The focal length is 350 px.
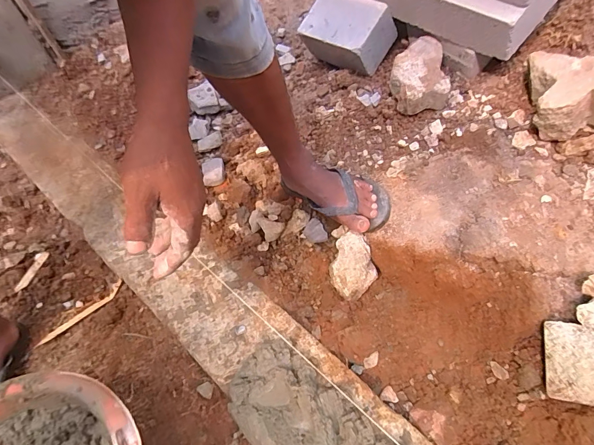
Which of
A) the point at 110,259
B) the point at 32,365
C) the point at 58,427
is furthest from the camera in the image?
the point at 110,259

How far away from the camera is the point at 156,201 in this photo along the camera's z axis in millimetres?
326

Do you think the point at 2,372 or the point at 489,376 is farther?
the point at 2,372

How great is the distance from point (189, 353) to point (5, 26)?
1.229m

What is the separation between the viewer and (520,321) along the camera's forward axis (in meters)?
0.525

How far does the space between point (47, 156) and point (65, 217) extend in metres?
0.315

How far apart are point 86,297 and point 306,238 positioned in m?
0.476

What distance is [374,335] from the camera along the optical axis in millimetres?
654

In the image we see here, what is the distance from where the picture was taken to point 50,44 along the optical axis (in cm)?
130.0

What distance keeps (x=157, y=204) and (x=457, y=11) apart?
0.699 meters

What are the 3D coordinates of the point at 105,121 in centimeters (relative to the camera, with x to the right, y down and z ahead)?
(-56.2, -30.0, 111.6)

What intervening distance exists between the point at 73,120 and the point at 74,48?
12.54 inches

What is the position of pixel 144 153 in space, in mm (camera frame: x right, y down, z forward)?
(-129, -60, 318)

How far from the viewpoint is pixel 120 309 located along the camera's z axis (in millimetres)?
750

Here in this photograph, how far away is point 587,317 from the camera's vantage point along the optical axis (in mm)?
470

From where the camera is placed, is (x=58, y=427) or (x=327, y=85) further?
(x=327, y=85)

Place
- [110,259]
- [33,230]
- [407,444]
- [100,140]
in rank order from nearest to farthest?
[407,444] → [110,259] → [33,230] → [100,140]

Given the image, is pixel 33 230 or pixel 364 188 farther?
pixel 33 230

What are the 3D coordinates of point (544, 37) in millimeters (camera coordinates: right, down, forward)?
(566, -423, 752)

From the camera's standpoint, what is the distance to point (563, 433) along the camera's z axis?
47.1 centimetres

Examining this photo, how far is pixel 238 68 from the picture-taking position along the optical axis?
0.491 meters

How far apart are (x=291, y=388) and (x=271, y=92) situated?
0.467 meters

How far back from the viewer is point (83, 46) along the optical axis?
4.358 feet
